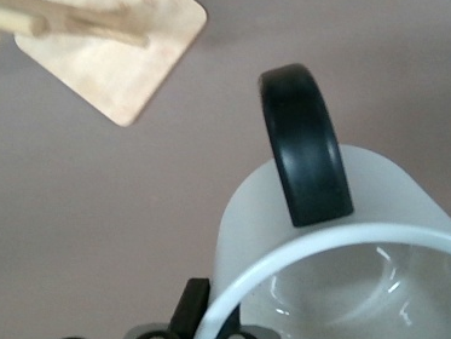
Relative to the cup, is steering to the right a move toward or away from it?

Toward

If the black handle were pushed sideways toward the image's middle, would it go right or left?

Left

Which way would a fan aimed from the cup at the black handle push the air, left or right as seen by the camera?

Left

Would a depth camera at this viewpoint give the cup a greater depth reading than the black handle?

Yes

